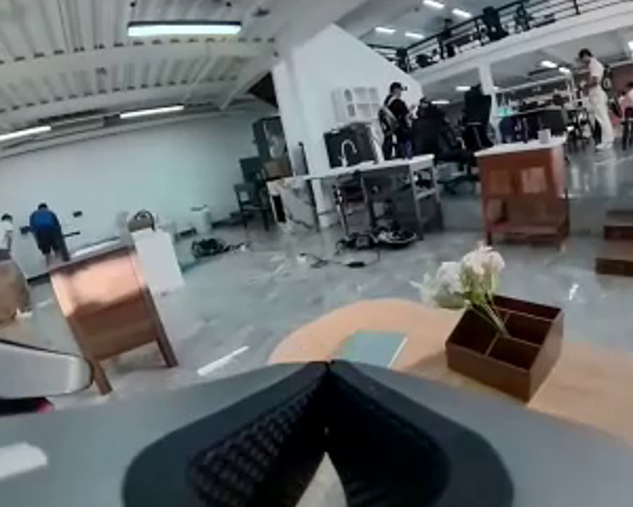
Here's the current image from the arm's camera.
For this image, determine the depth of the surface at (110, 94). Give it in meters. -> 4.06 meters
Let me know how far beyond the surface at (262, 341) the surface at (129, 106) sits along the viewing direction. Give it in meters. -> 2.54 meters
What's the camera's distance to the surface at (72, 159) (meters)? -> 4.09 meters
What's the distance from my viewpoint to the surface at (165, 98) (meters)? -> 4.59 meters
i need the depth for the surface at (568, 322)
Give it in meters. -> 1.25 meters
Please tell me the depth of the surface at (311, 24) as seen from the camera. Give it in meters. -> 3.26 meters
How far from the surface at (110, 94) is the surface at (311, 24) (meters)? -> 3.27 meters
